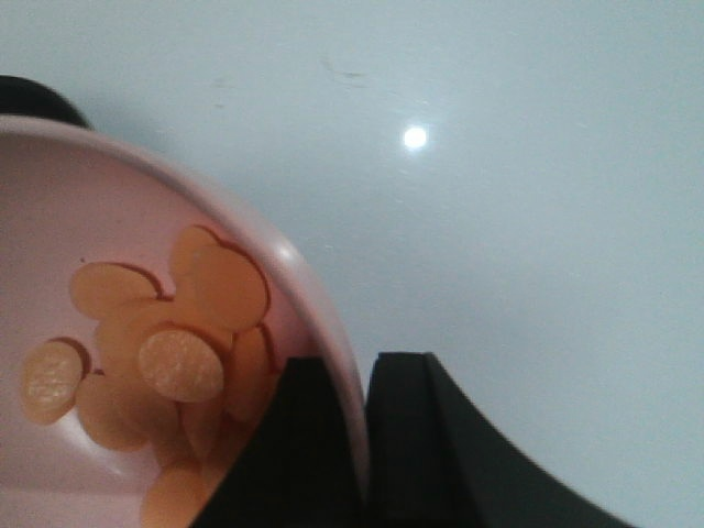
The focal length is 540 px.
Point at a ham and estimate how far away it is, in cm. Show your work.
Position in the image: (166, 364)
Endpoints: (140, 369), (221, 363)
Apparent size = √((221 − 140)² + (369 − 363)²) = 81 px
Actual size ≈ 2.1 cm
Depth = focal length × actual size / apparent size = 540 × 2.1 / 81 = 14.0 cm
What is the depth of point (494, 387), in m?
0.27
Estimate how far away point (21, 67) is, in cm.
41.8
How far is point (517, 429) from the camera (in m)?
0.26
